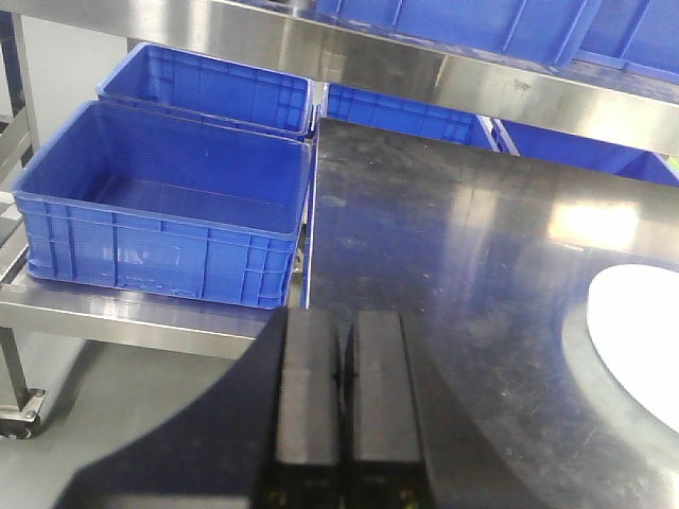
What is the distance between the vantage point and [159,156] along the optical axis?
1070mm

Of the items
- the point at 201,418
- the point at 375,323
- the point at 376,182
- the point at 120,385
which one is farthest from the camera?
the point at 120,385

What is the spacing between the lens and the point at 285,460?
7.7 centimetres

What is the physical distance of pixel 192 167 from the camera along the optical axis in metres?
1.087

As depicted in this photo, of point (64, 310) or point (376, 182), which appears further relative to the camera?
point (64, 310)

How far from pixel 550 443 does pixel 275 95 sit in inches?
45.73

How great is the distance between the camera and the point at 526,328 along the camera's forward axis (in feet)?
1.294

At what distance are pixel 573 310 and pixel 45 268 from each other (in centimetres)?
76.5

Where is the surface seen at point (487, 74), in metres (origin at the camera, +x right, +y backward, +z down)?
(0.171, -0.561, -0.166)

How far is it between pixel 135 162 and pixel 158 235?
34.6 centimetres

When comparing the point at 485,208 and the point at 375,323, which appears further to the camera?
the point at 485,208

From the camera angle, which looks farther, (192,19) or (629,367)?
(192,19)

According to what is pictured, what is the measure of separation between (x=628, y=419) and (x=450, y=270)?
15.7 centimetres

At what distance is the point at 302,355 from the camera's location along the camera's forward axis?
99 mm

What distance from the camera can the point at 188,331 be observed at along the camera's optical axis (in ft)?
2.716

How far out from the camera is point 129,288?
0.867 m

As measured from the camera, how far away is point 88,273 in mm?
846

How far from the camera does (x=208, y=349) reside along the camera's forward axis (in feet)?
2.793

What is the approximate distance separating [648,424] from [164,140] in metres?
0.935

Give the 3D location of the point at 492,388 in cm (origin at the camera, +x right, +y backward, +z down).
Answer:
(10.8, -34.2, 10.3)

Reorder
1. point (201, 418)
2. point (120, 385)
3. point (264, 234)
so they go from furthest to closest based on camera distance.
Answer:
1. point (120, 385)
2. point (264, 234)
3. point (201, 418)

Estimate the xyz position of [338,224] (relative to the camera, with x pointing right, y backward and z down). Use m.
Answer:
(0.011, -0.449, -0.005)

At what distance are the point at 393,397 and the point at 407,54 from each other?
51.2 cm
